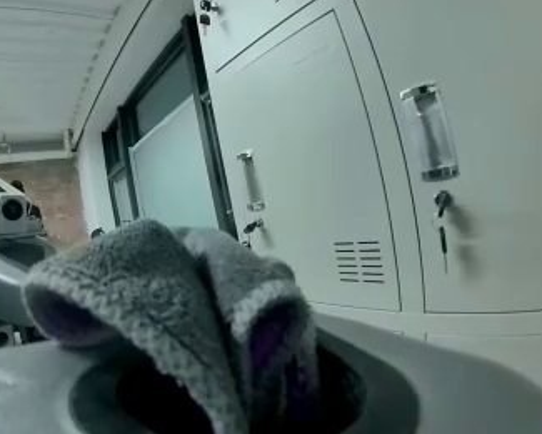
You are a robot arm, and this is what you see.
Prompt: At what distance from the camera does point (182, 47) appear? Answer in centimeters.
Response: 178.5 cm

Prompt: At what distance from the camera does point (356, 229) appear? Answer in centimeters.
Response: 33.7 cm

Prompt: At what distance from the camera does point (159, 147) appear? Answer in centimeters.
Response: 221.4 cm

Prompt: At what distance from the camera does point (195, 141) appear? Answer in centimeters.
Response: 180.3 cm

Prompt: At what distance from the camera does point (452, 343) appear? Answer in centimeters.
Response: 27.7 cm

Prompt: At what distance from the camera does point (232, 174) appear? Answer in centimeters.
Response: 47.6 cm

